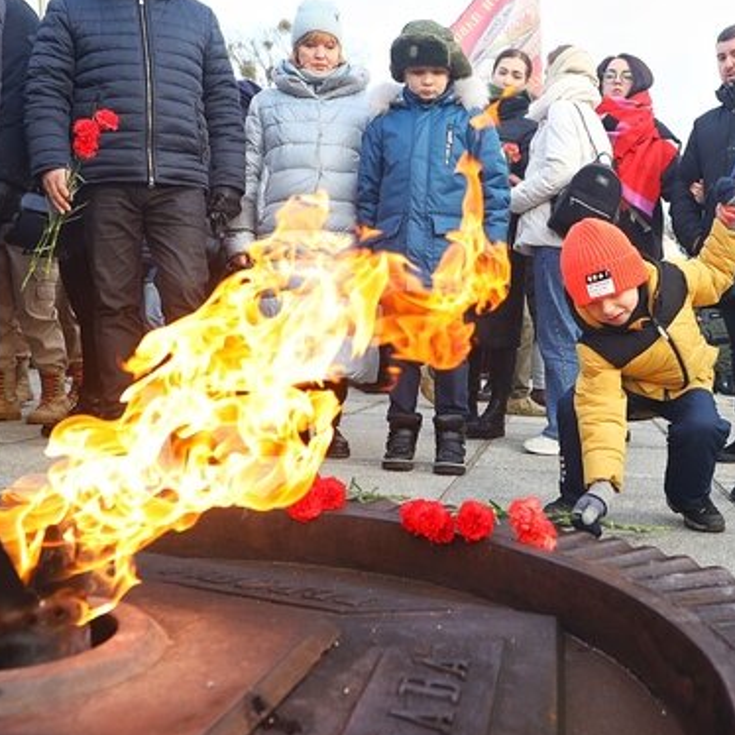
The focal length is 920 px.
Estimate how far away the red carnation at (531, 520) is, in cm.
189.2
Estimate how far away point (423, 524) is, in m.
1.934
